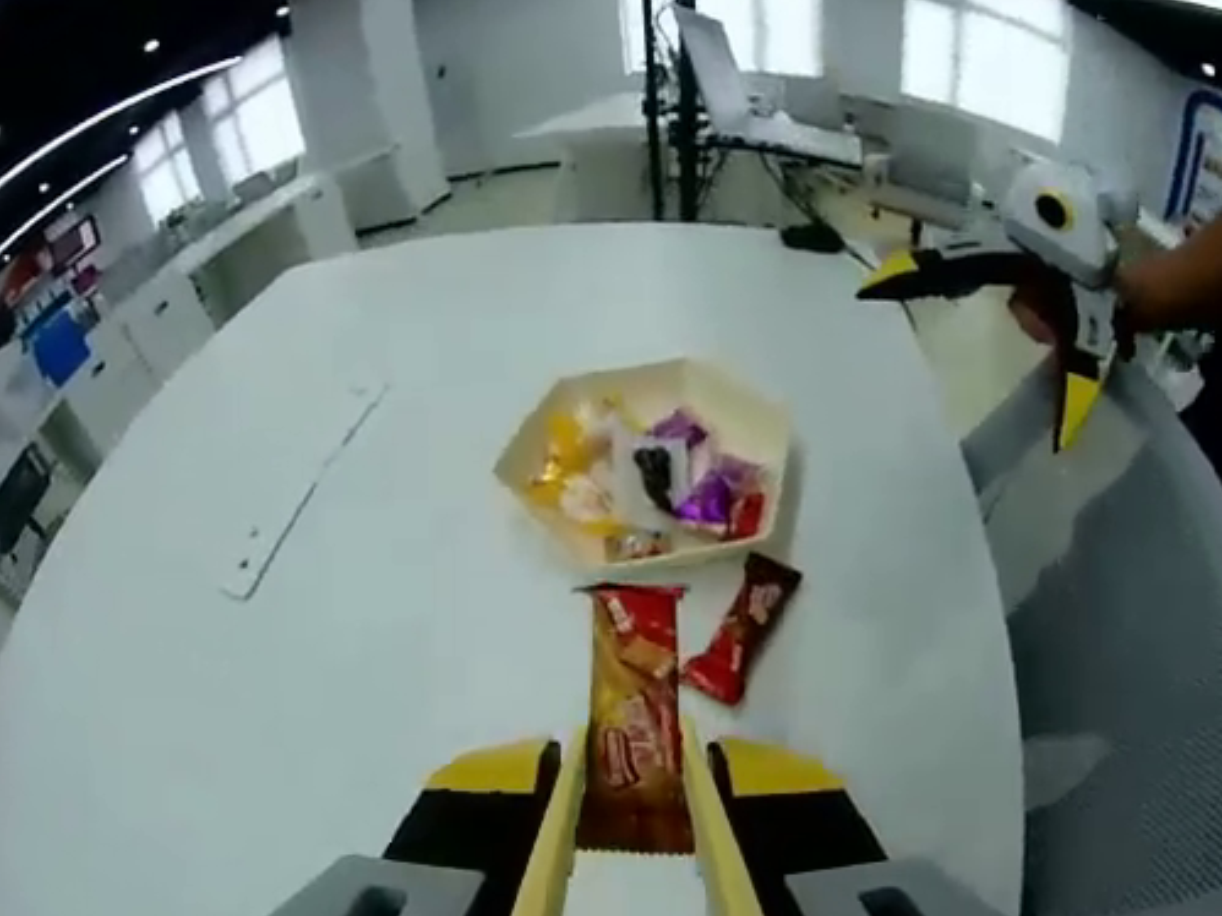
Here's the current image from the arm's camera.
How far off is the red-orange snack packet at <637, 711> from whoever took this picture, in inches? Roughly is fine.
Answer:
Somewhere near 5 inches.
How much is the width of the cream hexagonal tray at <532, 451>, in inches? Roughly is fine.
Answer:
About 8 inches.
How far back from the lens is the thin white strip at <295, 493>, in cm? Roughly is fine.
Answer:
Its depth is about 42 centimeters.
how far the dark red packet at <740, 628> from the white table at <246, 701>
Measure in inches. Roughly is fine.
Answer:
About 14 inches apart.
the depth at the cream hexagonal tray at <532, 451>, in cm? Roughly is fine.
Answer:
Maybe 39 centimeters.
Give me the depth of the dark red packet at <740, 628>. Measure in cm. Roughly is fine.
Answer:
Somewhere near 29 centimeters.
